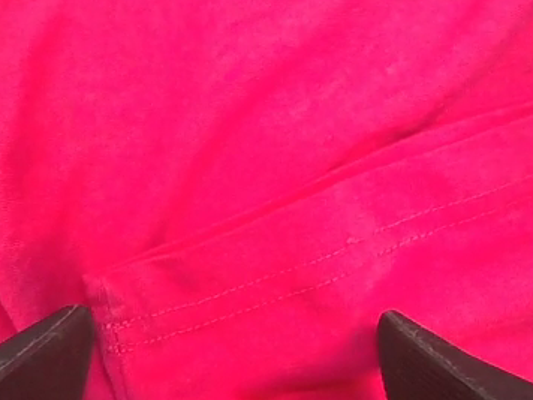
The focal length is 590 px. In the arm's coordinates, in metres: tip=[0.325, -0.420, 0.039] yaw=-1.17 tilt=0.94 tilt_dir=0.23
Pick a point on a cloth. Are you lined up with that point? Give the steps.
Cloth: pixel (244, 120)
Going straight down, the gripper lands at: (227, 322)
Gap right in the picture ≈ 0.006 m
Gap up in the picture ≈ 0.054 m
Picture right, in the arm's axes = (cos(yaw), sin(yaw)) = (cos(-1.17), sin(-1.17)) = (0.390, -0.921)
Picture up, in the arm's axes = (-sin(yaw), cos(yaw)) = (0.921, 0.390)
Move = gap right · picture right + gap up · picture up = 0.006 · (0.390, -0.921) + 0.054 · (0.921, 0.390) = (0.052, 0.016) m
Goal = tip + move = (0.325, -0.420) + (0.052, 0.016) = (0.377, -0.404) m
Length of the move = √(0.052² + 0.016²) = 0.054 m
Lined up (within 0.02 m)? 0.054 ≥ 0.02, so no
